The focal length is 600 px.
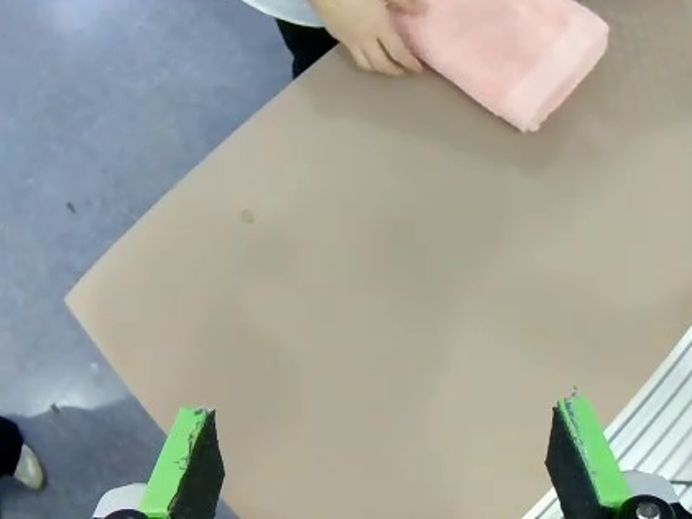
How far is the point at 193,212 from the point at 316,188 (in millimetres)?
162

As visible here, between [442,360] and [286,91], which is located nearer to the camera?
[442,360]

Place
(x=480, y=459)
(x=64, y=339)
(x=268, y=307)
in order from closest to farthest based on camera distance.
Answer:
(x=480, y=459), (x=268, y=307), (x=64, y=339)

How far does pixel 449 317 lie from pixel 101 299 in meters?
0.443

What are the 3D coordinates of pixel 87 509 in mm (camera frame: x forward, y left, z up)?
(1536, 765, -730)

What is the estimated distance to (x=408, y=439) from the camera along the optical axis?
665mm

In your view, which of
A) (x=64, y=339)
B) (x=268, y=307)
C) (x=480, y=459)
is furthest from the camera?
(x=64, y=339)

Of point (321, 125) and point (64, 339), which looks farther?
point (64, 339)

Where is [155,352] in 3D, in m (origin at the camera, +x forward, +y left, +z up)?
(0.713, 0.238, -0.115)

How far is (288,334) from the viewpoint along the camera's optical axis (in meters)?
0.704

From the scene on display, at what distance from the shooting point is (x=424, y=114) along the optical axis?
0.754 meters

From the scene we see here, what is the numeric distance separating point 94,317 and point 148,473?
39.37 inches

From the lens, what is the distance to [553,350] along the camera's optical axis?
673 millimetres

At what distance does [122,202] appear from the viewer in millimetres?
1727

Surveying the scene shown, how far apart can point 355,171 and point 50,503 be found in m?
1.478

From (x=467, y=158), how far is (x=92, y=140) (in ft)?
4.771

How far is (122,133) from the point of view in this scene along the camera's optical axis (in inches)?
70.07

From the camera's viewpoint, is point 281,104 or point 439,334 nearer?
point 439,334

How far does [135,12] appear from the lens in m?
1.891

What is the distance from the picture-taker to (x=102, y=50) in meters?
1.867

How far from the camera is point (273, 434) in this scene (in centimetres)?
67.9

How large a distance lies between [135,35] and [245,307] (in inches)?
60.57

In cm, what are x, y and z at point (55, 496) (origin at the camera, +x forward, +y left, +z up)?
(154.9, 88.1, -70.7)
